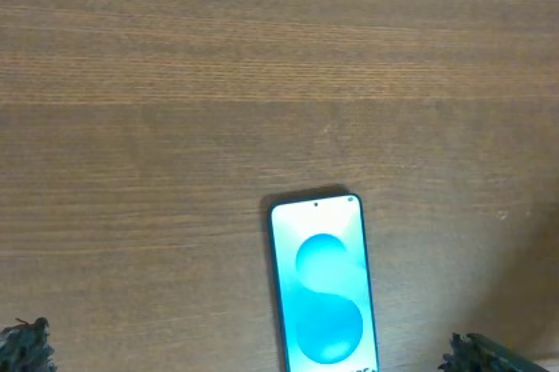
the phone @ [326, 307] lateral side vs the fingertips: Right.
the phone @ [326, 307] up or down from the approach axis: Down.
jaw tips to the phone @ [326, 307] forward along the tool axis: 19.0 centimetres.
